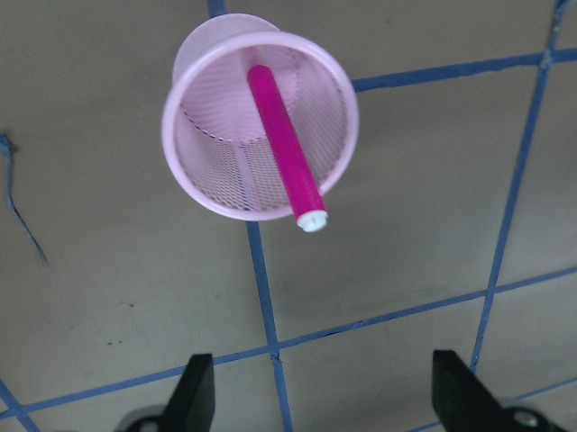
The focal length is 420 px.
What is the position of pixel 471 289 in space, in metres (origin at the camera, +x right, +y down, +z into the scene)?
(0.191, 0.077, 0.442)

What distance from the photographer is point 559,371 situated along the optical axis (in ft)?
1.913

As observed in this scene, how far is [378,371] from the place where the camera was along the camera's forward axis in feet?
1.574

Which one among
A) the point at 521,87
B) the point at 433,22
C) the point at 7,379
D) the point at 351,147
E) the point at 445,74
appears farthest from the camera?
the point at 7,379

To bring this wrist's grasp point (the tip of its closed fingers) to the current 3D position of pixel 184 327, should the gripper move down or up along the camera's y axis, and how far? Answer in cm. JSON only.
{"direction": "down", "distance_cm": 4.2}

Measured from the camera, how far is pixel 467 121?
0.331 metres

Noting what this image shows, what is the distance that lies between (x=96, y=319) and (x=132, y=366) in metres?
0.067

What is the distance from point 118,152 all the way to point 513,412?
0.261 meters

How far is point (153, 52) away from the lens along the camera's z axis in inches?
9.92

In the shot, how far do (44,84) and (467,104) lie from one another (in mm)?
292

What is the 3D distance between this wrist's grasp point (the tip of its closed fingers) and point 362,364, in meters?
0.331

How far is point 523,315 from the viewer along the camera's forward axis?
0.489m

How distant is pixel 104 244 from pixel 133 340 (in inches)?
4.15

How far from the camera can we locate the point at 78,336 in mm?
353

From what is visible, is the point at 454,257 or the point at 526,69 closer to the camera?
the point at 526,69

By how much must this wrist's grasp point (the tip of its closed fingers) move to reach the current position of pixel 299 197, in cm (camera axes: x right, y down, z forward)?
(-0.8, -6.6, 2.4)

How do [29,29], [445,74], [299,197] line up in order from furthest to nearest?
[445,74] > [29,29] > [299,197]

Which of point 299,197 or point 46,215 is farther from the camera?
point 46,215

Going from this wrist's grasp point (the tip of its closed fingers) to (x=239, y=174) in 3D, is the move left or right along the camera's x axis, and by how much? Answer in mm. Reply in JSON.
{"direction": "left", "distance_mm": 42}

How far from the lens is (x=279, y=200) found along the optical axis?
0.735ft

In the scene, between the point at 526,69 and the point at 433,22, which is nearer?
the point at 433,22

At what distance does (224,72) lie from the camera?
26.2cm

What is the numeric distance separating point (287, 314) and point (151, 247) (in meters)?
0.145

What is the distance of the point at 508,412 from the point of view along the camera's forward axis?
0.105m

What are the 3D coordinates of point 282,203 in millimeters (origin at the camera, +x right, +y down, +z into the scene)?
(-4, -6, 220)

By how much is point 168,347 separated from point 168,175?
175 millimetres

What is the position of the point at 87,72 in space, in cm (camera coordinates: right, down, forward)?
(-12.1, -8.6, 25.0)
